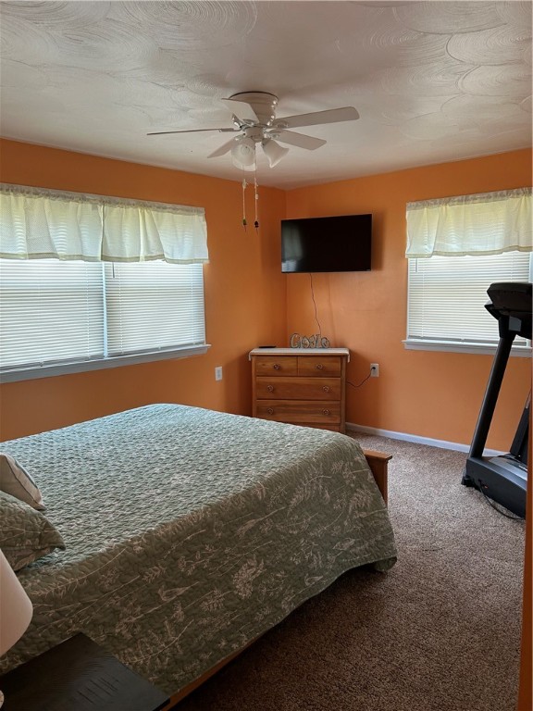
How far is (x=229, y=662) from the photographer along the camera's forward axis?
6.67 ft

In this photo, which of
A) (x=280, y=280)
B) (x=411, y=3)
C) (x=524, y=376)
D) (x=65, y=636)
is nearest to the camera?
(x=65, y=636)

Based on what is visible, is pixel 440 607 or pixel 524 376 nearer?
pixel 440 607

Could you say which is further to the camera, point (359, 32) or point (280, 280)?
point (280, 280)

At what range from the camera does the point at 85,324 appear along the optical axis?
3.86 m

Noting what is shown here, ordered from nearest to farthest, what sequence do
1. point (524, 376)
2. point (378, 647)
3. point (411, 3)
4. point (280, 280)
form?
point (411, 3) < point (378, 647) < point (524, 376) < point (280, 280)

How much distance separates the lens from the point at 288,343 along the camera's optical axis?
18.3ft

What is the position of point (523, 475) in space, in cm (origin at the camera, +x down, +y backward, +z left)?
(75, -330, -161)

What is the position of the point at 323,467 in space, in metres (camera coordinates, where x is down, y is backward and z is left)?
(0.51, -2.43, -0.26)

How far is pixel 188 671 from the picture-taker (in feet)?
5.67

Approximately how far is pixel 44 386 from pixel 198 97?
2132 millimetres

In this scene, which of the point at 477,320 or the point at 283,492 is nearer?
the point at 283,492

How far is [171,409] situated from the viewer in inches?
131

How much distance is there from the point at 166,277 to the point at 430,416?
2.58 m

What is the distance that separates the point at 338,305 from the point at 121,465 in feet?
10.7

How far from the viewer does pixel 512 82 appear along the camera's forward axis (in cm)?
254

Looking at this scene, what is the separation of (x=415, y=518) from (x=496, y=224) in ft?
7.66

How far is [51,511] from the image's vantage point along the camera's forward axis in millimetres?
1886

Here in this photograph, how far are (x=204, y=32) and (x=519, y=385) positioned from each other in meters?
3.35

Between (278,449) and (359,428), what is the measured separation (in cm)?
276

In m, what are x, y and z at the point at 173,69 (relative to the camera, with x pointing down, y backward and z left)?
(-1.27, -2.35, 0.41)

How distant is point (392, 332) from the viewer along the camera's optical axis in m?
4.80

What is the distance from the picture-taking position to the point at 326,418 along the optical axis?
474 cm
